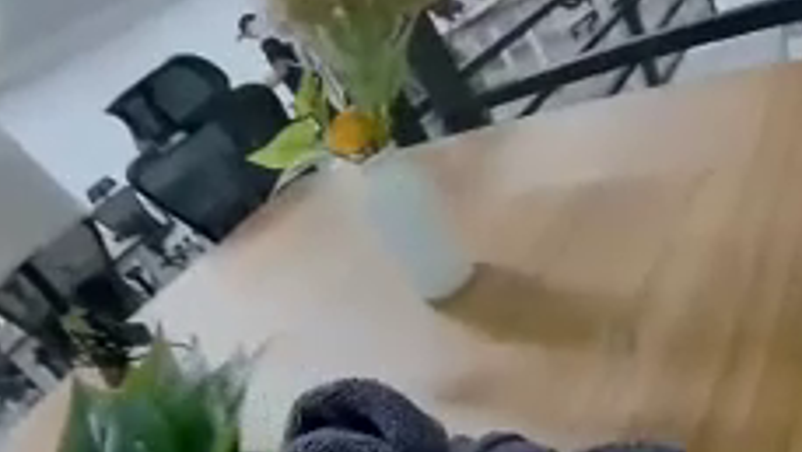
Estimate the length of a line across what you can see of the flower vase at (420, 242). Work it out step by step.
Actual size ~ 12.1 cm
Opposite edges: (372, 158), (451, 295)
Apparent size = sqrt((451 - 372)**2 + (295 - 158)**2) = 158 px
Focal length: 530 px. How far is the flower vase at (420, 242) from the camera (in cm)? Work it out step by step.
Distance from the camera = focal length * actual size / apparent size = 530 * 12.1 / 158 = 40.6 cm
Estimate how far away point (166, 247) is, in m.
4.740
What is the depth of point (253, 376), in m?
0.477
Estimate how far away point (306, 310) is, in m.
0.543
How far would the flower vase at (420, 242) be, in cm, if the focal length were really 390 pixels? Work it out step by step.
Distance from the camera = focal length * actual size / apparent size = 390 * 12.1 / 158 = 29.9 cm
